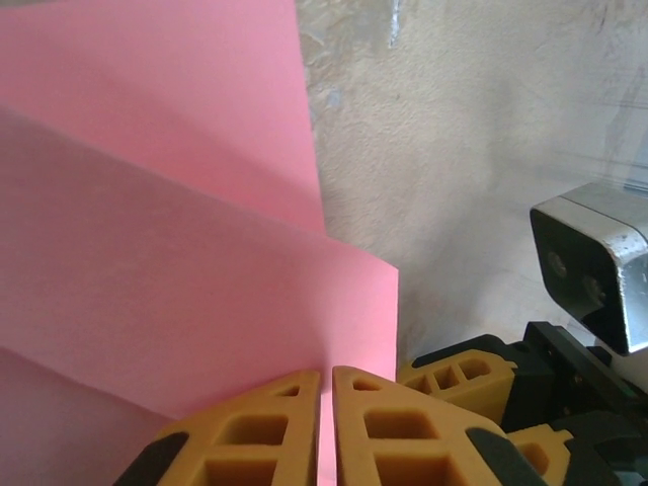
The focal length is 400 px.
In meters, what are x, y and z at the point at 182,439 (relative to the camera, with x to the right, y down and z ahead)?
(-0.022, 0.032, 0.062)

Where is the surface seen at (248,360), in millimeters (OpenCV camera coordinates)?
(-14, 24, 79)

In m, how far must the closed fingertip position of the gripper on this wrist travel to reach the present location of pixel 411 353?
0.083

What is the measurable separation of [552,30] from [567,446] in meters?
0.154

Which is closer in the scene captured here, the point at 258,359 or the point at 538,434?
the point at 258,359

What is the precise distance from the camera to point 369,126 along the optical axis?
0.096 metres

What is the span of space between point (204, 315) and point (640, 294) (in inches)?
4.47

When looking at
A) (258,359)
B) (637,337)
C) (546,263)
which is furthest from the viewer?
(546,263)

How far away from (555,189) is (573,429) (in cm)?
17.6

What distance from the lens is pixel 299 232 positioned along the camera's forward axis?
0.271 feet

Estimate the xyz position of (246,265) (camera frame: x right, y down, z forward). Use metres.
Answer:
(-0.014, 0.005, 0.074)

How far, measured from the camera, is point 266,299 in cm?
7.9

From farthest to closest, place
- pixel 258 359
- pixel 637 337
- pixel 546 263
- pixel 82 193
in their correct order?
pixel 546 263 > pixel 637 337 > pixel 258 359 > pixel 82 193

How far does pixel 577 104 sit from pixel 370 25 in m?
0.196

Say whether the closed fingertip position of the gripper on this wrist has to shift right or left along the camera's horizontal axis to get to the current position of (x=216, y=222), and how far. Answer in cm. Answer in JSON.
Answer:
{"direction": "left", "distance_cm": 1.9}

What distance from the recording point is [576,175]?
28.2 centimetres

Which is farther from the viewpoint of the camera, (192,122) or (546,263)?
(546,263)

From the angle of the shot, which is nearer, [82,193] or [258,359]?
[82,193]

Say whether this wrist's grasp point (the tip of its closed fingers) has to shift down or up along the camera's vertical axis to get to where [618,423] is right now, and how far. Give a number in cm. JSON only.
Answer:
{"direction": "down", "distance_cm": 2.1}

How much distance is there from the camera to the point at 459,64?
0.382ft

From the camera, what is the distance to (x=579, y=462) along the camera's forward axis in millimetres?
109

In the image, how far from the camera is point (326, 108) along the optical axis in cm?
8.4

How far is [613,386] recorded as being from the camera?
0.438ft

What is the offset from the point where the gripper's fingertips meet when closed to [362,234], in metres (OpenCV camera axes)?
(0.011, -0.036, 0.016)

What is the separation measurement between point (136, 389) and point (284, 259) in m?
0.035

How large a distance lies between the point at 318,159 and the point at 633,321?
10.0 cm

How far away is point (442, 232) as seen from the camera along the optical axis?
0.148m
